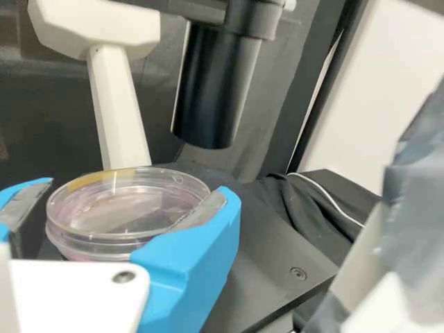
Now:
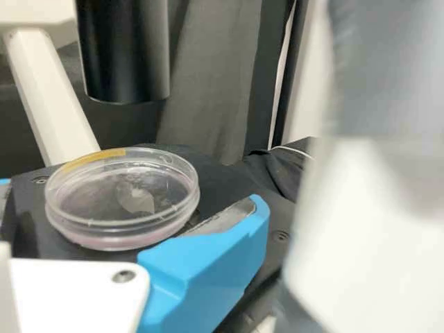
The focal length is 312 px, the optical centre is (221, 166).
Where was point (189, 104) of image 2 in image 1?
hidden
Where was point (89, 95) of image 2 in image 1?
[173, 133]
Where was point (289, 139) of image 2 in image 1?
[305, 168]
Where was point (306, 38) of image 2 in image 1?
[341, 77]
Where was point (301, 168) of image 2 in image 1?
[314, 200]
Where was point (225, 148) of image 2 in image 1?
[245, 165]
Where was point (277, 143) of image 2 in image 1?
[293, 170]
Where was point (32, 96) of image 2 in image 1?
[105, 104]
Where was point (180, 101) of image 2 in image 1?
hidden
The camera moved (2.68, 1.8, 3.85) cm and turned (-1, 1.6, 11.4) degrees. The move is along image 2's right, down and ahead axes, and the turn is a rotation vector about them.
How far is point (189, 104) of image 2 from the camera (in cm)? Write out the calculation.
In image 1: hidden, so can't triangulate
Depth ≈ 70.1 cm
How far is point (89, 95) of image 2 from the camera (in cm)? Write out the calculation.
In image 1: (173, 133)
Lens distortion: small
With the camera's turn undone = (173, 133) rotated by (1, -1.6, -11.4) degrees = (158, 138)
Shift in x = 158 − 89 = 69 px
Pixels from centre = 158 − 221 = -63 px
Depth = (focal length × move right − pixels from centre × move ahead) / shift = (312 × 2.68 − (-63) × 3.85) / 69 = (836.16 − (-242.55)) / 69 = 1078.71 / 69 = 15.6 cm
